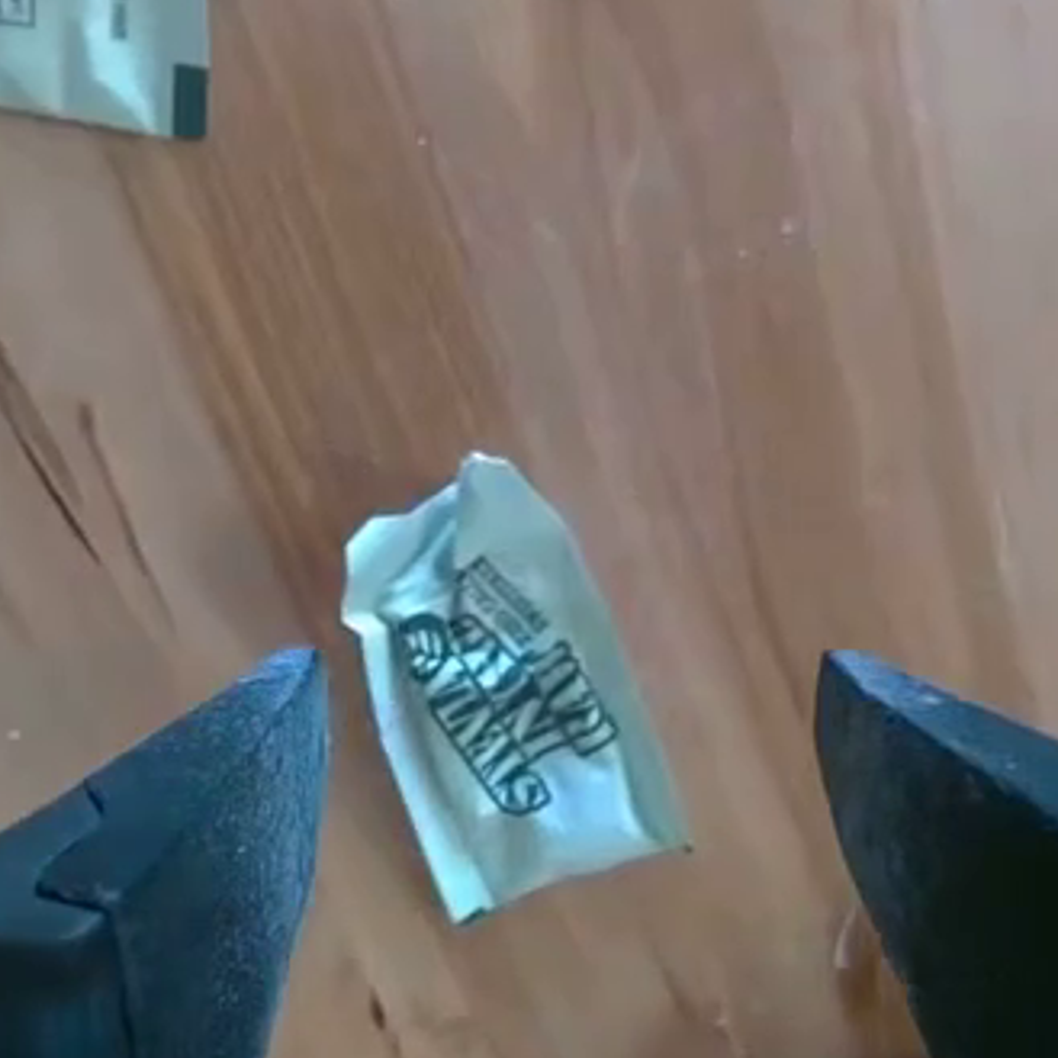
**Question:** How far from the camera would you say the Truvia packet located at [24, 20] is?
**Answer:** 0.099 metres

**Question:** I'd like to know the width of the white packet located at [522, 750].
**Answer:** 0.031 metres

